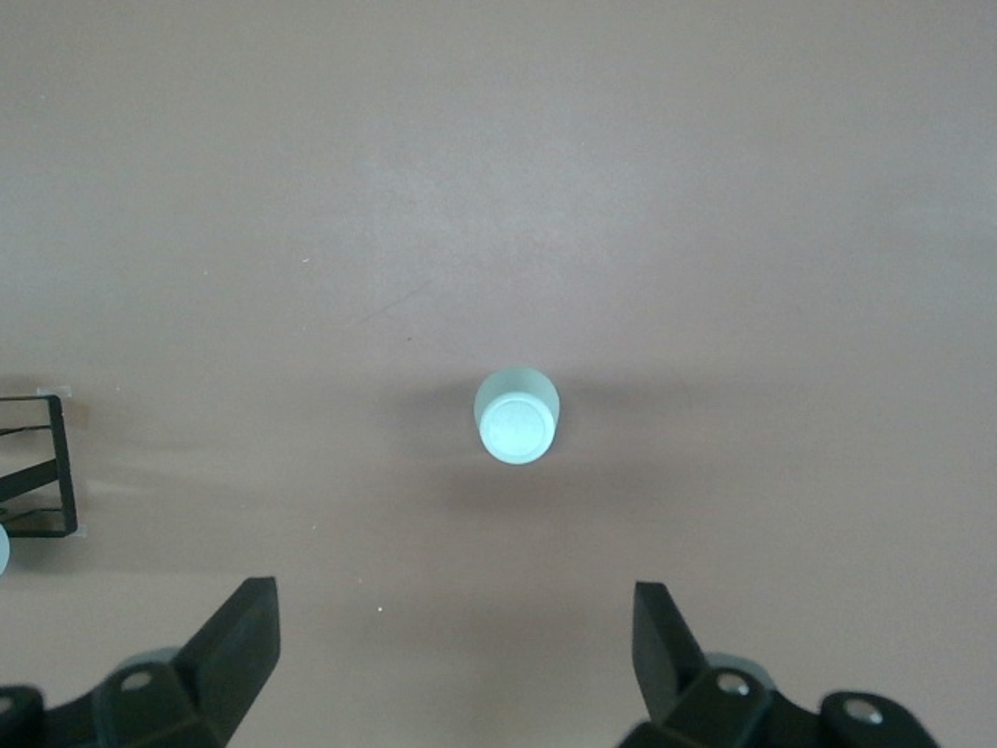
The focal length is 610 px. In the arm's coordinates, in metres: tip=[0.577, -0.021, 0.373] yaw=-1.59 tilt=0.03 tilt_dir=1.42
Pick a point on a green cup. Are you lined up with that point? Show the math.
Green cup: pixel (519, 416)
Going straight down, the gripper lands at: (494, 413)
Error right in the picture ≈ 0.019 m
Error up in the picture ≈ -0.004 m
Picture right, in the arm's axes = (cos(yaw), sin(yaw)) = (cos(-1.59), sin(-1.59)) = (-0.019, -1.000)
Picture up, in the arm's axes = (-sin(yaw), cos(yaw)) = (1.000, -0.019)
Move = error right × picture right + error up × picture up = 0.019 × (-0.019, -1.000) + (-0.004) × (1.000, -0.019) = (-0.004, -0.019) m
Goal = tip + move = (0.577, -0.021) + (-0.004, -0.019) = (0.573, -0.040) m
Distance to move = √((-0.004)² + (-0.019)²) = 0.019 m
Lined up (within 0.02 m)? 0.019 < 0.02, so yes
